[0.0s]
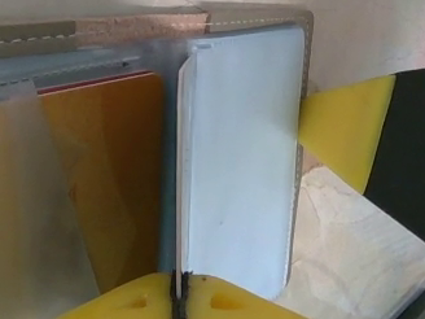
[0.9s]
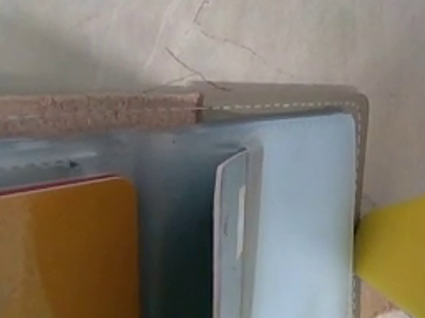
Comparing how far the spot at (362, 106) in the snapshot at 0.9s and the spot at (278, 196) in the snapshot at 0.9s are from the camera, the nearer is the spot at (278, 196) in the snapshot at 0.9s.
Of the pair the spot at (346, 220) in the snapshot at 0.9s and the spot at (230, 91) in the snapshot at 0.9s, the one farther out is the spot at (346, 220) in the snapshot at 0.9s.
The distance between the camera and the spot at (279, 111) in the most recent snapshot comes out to 137 mm.
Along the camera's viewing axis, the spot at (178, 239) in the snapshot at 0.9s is 108 mm out.
